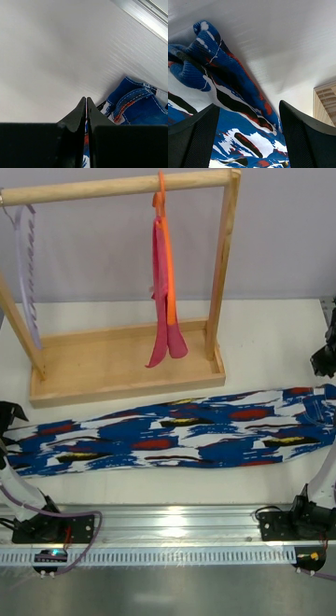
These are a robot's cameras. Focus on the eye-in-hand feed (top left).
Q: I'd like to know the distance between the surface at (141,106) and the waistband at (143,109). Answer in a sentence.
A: Measured in 3D, the distance from the surface at (141,106) to the waistband at (143,109) is 0.4 cm.
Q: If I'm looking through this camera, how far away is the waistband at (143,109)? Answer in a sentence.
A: The waistband at (143,109) sits 14.8 cm from the camera.
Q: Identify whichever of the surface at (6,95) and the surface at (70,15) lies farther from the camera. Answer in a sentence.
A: As for the surface at (6,95) and the surface at (70,15), the farther away is the surface at (6,95).
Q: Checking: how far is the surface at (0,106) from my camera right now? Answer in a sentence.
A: The distance between the lens and the surface at (0,106) is 23.1 cm.
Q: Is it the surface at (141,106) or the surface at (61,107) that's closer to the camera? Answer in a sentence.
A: For the surface at (141,106) versus the surface at (61,107), closer to the camera is the surface at (141,106).
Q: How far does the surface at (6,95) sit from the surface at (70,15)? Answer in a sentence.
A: The real-world distance between the surface at (70,15) and the surface at (6,95) is approximately 15.7 cm.
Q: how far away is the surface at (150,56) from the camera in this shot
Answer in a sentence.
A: Seen from the camera, the surface at (150,56) lies at a depth of 15.9 cm.
